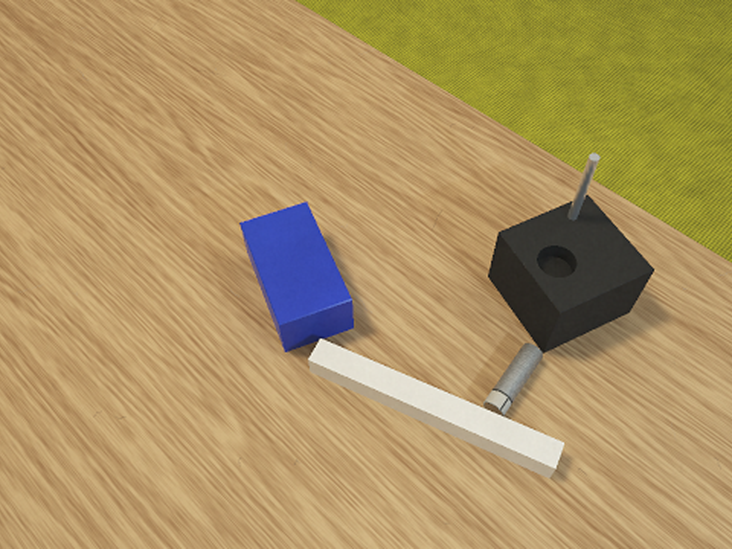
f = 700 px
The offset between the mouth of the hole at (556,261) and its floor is 1.2 cm.
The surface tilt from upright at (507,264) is 0°.
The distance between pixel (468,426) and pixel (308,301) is 12.3 cm.
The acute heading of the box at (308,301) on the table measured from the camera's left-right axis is 68°.
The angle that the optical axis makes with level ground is 56°.
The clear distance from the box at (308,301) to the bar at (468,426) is 0.8 cm.
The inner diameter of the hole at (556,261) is 2.4 cm.
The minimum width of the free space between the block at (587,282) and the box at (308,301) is 10.1 cm.
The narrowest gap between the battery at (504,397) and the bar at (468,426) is 0.5 cm.
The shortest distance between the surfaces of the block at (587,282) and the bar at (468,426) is 6.0 cm.
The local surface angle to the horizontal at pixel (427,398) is 0°.
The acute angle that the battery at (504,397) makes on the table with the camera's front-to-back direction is 37°.
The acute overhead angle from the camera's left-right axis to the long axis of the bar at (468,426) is 26°.
